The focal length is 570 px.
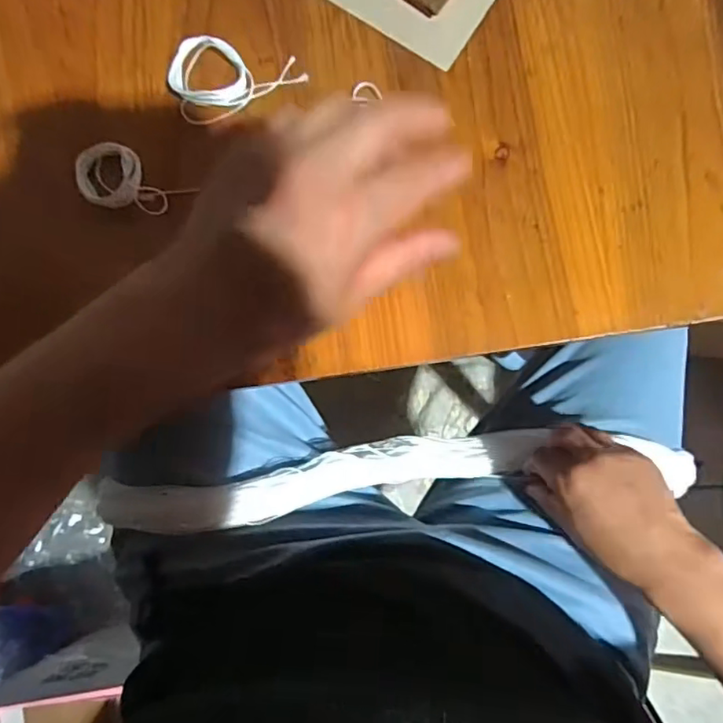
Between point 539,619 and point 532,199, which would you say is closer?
point 532,199

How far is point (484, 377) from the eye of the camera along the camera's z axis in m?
1.041

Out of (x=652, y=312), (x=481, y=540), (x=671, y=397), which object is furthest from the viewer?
(x=671, y=397)

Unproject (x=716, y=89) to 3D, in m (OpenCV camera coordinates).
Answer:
(0.194, -0.149, 0.315)

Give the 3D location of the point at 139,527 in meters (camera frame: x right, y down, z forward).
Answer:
(-0.152, 0.114, 0.393)

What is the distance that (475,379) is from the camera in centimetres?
103.4

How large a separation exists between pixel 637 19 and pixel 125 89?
294mm

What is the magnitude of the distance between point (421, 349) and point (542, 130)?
0.141 meters

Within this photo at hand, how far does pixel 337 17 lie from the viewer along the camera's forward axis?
1.089 ft

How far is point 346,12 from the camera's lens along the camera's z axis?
33.1 cm

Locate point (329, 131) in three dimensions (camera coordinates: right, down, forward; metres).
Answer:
(-0.012, -0.086, 0.215)

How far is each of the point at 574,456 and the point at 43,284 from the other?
0.365 metres

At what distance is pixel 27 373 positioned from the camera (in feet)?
0.757

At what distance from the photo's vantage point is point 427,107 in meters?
0.232

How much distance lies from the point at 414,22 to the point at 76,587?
3.629 feet

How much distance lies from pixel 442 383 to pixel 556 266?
72.4cm

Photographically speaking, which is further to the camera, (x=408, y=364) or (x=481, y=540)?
(x=481, y=540)

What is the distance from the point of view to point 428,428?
3.388ft

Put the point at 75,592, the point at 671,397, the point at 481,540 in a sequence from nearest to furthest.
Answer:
the point at 481,540 → the point at 671,397 → the point at 75,592

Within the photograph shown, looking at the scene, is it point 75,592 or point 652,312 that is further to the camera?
point 75,592

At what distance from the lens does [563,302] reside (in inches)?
12.38

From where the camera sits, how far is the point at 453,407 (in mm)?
1028

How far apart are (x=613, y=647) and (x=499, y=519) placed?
0.388 feet
